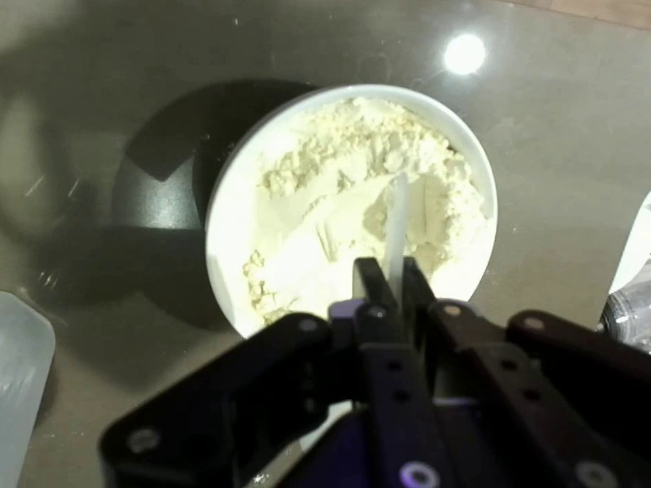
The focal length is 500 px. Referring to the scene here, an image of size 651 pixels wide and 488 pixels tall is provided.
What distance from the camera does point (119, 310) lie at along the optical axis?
313 millimetres

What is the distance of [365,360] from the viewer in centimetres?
10.0

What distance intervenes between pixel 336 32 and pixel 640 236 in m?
0.470

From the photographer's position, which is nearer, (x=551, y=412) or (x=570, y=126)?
(x=551, y=412)

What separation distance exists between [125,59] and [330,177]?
0.418 feet

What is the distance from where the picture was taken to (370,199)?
0.279 metres

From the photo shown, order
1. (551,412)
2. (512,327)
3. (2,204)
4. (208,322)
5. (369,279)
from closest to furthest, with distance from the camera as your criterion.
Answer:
(551,412) → (512,327) → (369,279) → (2,204) → (208,322)

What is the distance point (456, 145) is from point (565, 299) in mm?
225

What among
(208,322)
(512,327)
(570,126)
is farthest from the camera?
(570,126)

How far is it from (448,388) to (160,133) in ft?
0.748

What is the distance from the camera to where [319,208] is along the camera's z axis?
273 millimetres

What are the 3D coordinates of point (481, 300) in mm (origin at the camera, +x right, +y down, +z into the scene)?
(123, 45, 401)

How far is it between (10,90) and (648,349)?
2.547ft

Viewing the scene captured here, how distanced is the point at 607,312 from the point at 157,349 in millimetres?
521

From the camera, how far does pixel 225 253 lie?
9.89 inches

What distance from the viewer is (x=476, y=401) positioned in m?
0.098

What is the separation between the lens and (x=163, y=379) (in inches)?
13.36

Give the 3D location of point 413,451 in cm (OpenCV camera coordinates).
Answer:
(1.3, 3.0, 7.4)

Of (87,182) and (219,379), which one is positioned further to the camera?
(87,182)

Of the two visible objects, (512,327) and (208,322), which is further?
(208,322)

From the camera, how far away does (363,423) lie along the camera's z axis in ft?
0.286

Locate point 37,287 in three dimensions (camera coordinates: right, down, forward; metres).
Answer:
(-0.174, 0.026, 0.292)

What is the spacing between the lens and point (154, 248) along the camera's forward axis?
305 mm
